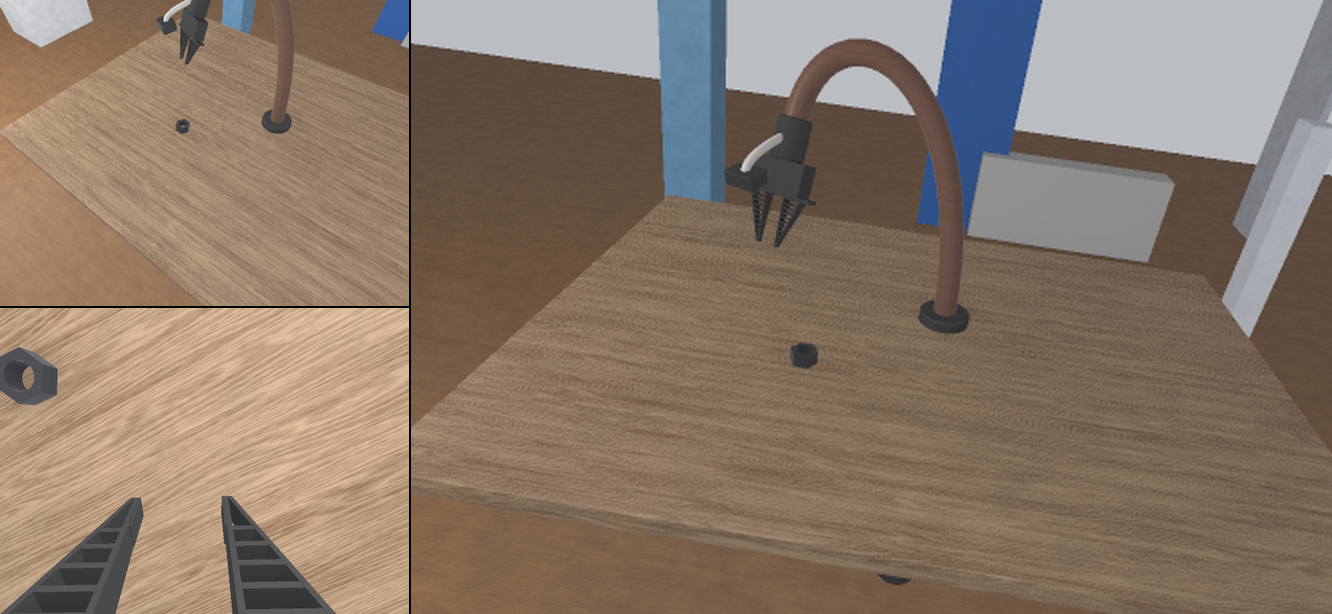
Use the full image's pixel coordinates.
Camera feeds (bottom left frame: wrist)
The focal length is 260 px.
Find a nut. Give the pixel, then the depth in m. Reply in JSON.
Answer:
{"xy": [16, 371], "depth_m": 0.223}

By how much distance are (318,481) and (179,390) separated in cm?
14.7

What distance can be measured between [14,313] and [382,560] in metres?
0.392

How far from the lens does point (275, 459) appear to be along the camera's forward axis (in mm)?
234

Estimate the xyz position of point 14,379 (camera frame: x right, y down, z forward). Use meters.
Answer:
(-0.161, -0.069, 0.223)

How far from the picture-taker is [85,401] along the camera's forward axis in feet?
0.764

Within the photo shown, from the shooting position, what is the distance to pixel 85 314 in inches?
8.72

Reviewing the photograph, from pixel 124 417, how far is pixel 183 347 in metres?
0.079

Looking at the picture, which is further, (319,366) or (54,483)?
(54,483)

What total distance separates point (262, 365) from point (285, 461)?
3.35 inches

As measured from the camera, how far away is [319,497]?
0.237 m

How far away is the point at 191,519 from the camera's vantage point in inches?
9.68

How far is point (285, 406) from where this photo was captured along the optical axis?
0.226 metres

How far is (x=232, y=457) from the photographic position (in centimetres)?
23.5

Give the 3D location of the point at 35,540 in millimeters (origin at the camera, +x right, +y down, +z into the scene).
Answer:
(-164, 77, 256)

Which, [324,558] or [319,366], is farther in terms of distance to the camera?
[324,558]

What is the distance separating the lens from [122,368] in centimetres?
22.7
